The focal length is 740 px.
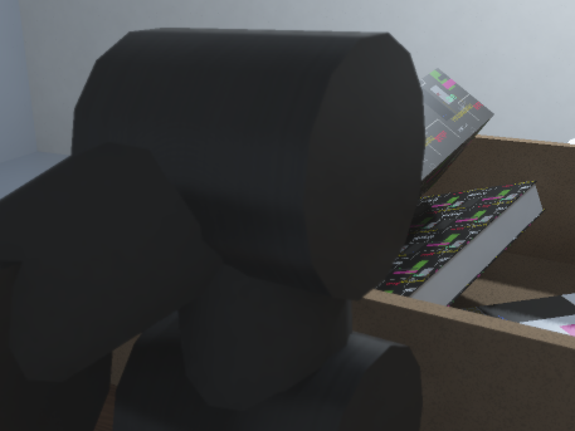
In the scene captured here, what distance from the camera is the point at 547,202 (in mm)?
730

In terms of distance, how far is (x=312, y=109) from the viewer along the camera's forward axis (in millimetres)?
200

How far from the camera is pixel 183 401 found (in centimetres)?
27.0

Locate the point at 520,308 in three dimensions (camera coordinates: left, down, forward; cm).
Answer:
(-19.3, 7.7, 62.7)

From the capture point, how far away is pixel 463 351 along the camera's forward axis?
38.2 cm

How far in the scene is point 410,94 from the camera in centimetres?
25.0

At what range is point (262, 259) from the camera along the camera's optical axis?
0.222 metres

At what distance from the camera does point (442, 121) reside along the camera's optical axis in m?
0.609

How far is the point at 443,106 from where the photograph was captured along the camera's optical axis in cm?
62.5

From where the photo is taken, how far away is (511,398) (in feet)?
1.233

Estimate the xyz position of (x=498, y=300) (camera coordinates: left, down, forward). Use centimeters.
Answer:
(-18.6, 7.5, 66.3)
